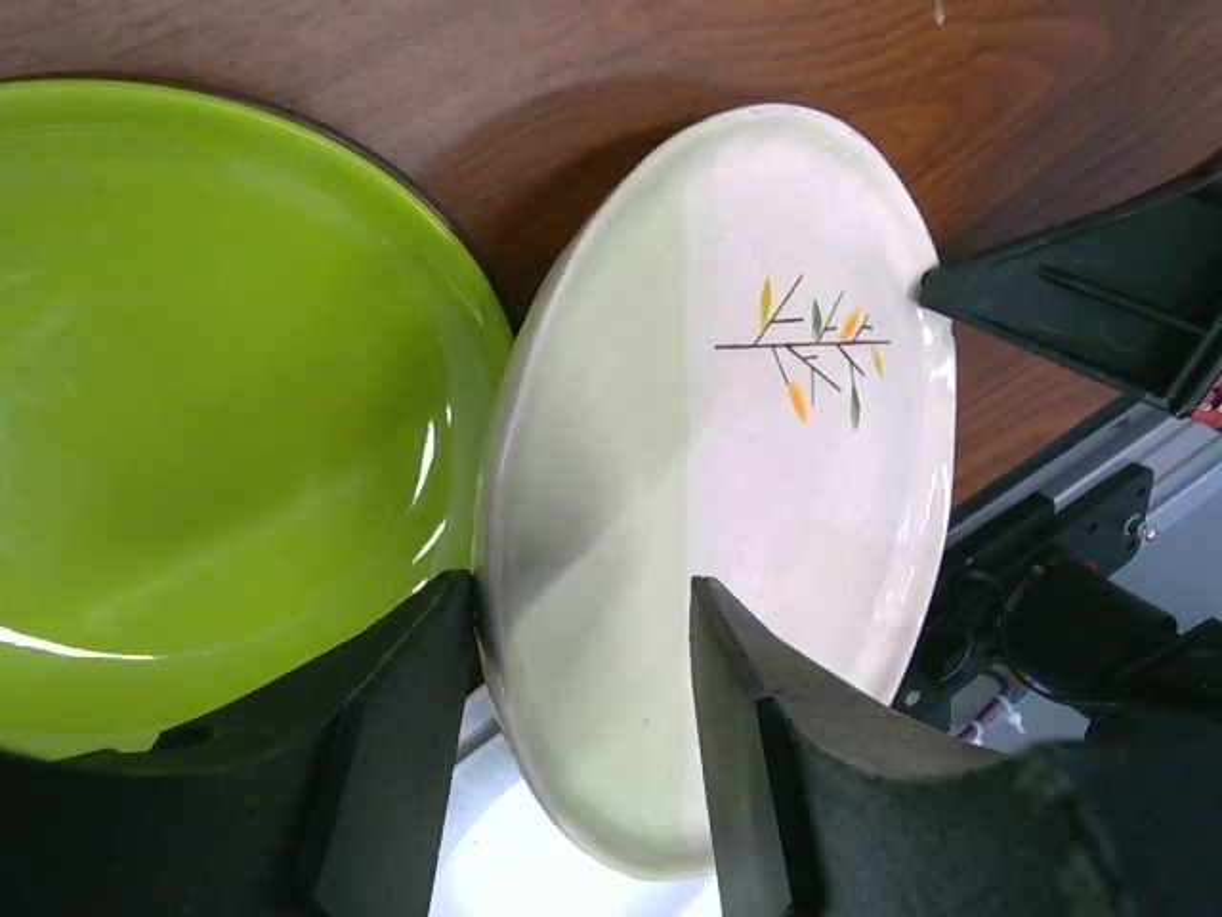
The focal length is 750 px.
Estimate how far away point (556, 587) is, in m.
0.154
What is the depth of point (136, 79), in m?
0.139
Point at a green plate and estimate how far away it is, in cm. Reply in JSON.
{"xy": [256, 342], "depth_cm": 16.0}
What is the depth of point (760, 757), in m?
0.076
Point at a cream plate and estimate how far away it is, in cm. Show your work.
Position in the image: (728, 396)
Edges: (650, 875), (784, 105)
Size in the image = sqrt((784 - 650)**2 + (875 - 105)**2) = 782 px
Real size ~ 20.3 cm
Depth = focal length * real size / size in the image = 750 * 20.3 / 782 = 19.5 cm
